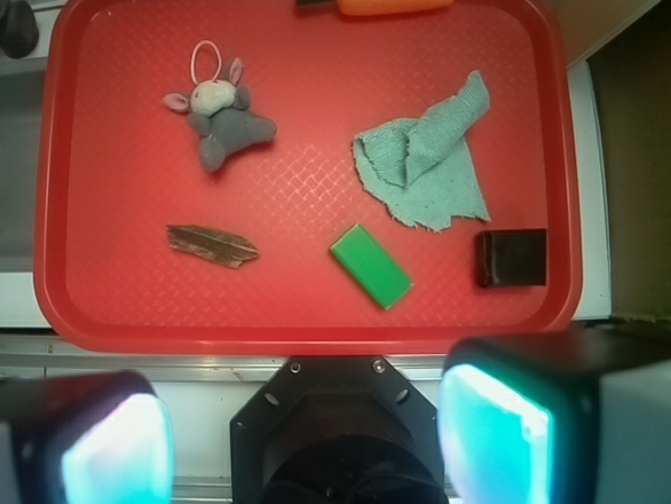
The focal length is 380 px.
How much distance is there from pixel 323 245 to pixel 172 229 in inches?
4.24

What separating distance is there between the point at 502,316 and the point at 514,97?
0.560ft

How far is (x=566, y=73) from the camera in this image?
0.960 ft

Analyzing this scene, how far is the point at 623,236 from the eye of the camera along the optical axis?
0.295 metres

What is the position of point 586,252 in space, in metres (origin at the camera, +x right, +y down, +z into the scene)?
(0.199, 0.000, 0.301)

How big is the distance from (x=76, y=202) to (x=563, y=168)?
365mm

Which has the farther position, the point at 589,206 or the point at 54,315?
the point at 589,206

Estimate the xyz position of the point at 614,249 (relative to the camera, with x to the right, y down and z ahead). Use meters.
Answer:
(0.224, -0.003, 0.303)

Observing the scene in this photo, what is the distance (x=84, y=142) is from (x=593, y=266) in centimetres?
40.6

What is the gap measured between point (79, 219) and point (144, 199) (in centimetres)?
5.1

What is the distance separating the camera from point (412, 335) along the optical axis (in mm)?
270

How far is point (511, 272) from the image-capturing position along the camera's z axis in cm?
27.3

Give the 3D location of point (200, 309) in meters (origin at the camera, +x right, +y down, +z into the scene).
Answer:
(-0.096, 0.041, 0.264)

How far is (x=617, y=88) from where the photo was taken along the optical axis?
11.50 inches

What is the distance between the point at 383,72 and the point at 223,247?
0.588 ft

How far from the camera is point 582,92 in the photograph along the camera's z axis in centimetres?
31.1

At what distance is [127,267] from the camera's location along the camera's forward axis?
26.1cm

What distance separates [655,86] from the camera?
256 mm

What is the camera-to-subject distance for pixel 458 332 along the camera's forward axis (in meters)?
0.276
